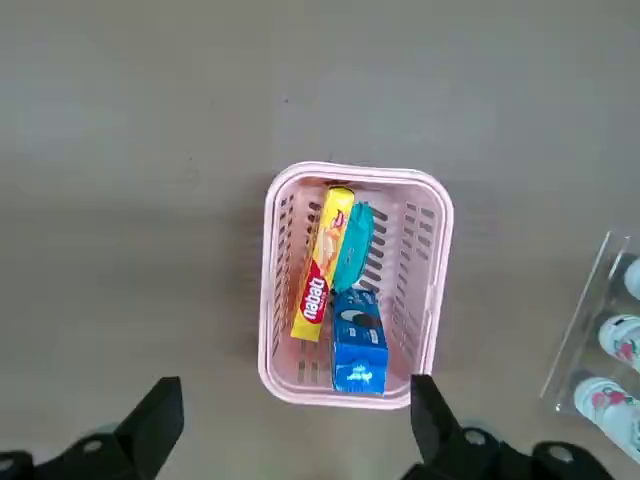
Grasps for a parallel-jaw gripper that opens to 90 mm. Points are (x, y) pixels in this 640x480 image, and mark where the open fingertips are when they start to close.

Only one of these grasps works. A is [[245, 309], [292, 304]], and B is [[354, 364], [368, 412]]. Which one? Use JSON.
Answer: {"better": "A", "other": "blocked"}

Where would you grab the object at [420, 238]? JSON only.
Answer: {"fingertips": [[256, 279], [296, 282]]}

